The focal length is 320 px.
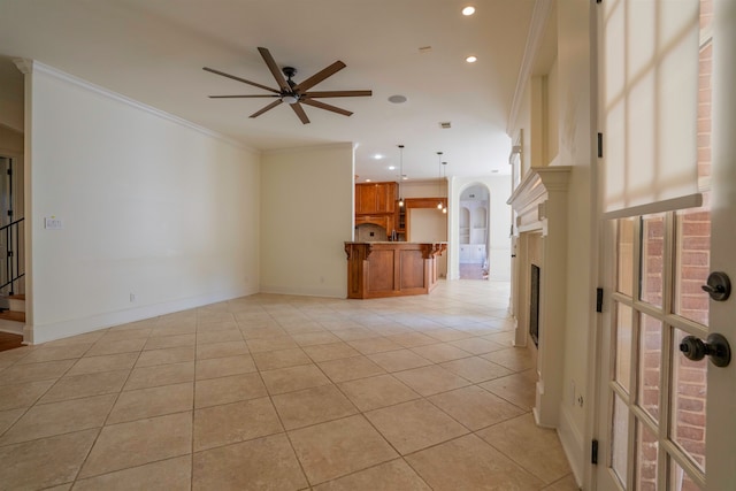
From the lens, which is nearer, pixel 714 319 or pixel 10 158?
pixel 714 319

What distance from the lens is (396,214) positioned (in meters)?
9.93

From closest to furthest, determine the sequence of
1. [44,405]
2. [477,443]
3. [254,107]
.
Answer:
[477,443]
[44,405]
[254,107]

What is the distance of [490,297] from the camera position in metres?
6.65

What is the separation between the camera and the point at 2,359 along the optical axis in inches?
119

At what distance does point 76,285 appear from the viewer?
3822 mm

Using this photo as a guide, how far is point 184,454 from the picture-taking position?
1.70 metres

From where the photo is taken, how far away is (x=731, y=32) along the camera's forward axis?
69 cm

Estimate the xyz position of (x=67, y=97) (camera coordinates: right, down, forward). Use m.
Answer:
(-3.47, -1.71, 3.72)

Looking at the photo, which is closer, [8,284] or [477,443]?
[477,443]

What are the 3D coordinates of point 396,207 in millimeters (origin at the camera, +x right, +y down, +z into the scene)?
(867, -1167, 9938)

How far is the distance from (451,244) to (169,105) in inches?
292

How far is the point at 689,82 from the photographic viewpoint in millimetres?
848

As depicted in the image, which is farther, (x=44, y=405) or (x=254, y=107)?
(x=254, y=107)

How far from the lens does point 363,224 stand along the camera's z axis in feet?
34.8

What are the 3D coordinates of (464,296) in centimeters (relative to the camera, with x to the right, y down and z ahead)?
(201, 106, 676)

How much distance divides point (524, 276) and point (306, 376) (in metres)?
2.47

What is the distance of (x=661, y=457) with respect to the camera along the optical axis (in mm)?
937

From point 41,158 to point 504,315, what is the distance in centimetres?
616

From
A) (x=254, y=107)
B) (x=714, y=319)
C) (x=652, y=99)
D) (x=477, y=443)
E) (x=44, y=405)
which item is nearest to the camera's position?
(x=714, y=319)

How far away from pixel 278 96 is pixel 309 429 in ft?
10.8

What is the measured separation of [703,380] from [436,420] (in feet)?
4.97

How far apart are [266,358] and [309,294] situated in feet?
11.5
